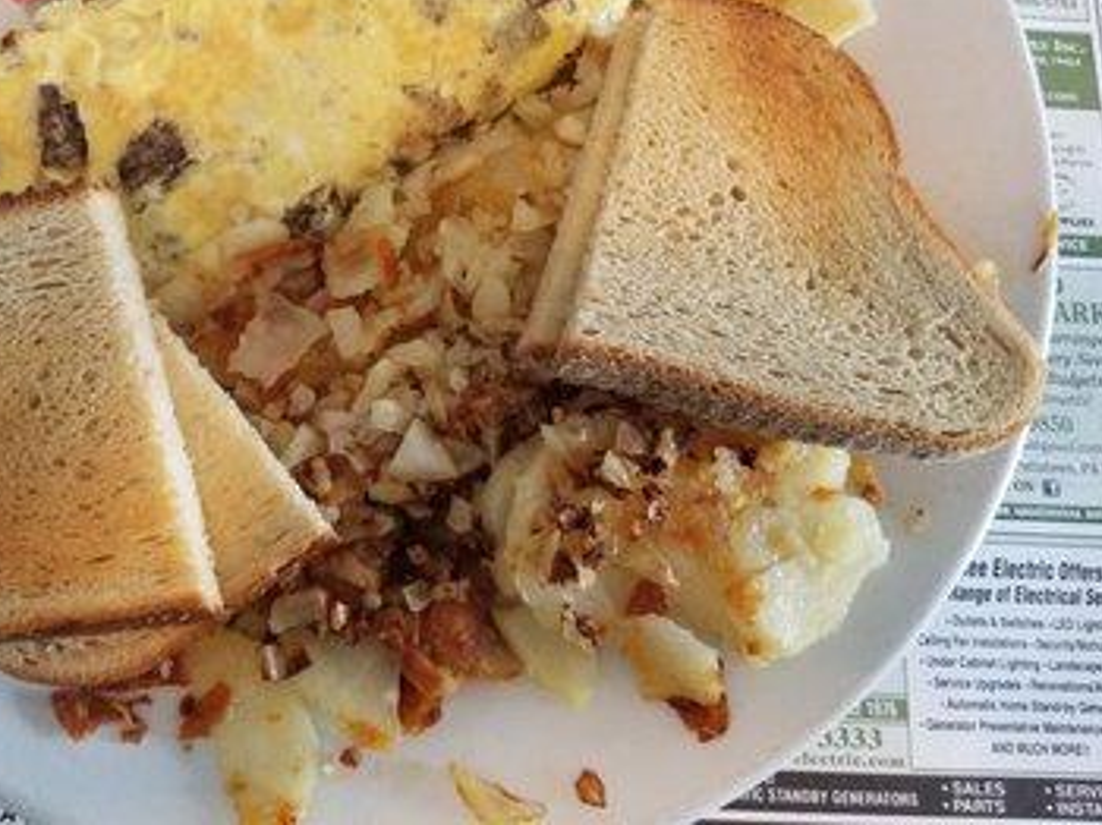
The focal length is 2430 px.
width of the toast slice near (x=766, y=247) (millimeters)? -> 104 mm
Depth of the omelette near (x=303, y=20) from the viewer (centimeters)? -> 49.1 cm
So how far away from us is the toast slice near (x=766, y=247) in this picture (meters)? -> 0.490 m
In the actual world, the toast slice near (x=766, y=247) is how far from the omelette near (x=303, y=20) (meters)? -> 0.104 m
